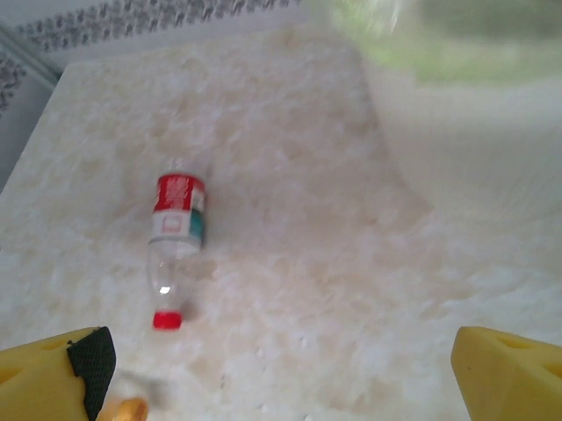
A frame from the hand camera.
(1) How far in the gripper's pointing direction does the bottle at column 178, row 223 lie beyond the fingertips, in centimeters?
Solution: 30.3 cm ahead.
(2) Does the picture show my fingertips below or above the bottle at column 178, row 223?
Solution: In the picture, the fingertips are below the bottle at column 178, row 223.
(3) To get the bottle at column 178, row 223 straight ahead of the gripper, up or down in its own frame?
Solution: Move the gripper down.
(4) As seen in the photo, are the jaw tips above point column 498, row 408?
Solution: Yes.
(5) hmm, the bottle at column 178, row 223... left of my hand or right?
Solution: For the bottle at column 178, row 223, it's left.
